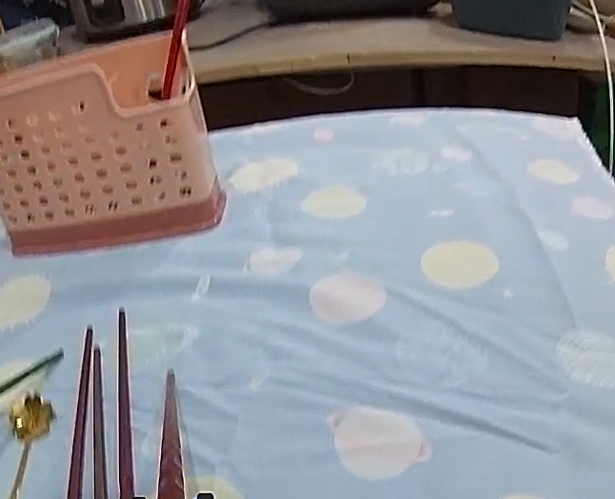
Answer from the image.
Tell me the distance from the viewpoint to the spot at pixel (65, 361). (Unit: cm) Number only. 34.1
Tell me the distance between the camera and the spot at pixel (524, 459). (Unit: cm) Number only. 25.4
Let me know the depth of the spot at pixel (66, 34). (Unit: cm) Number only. 120.4
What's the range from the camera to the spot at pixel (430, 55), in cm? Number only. 74.1
